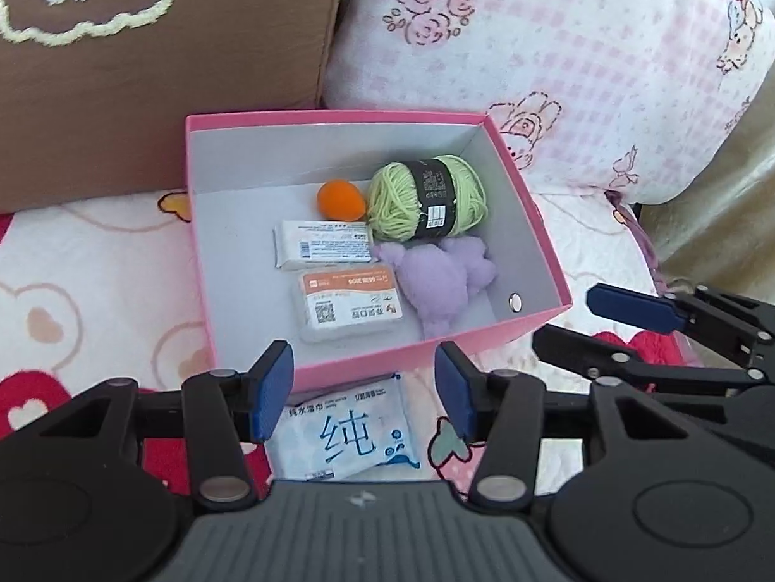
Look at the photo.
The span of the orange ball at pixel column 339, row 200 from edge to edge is 0.046 meters.
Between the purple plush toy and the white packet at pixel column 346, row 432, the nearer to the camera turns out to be the white packet.
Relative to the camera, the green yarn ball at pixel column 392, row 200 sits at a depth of 0.424 meters.
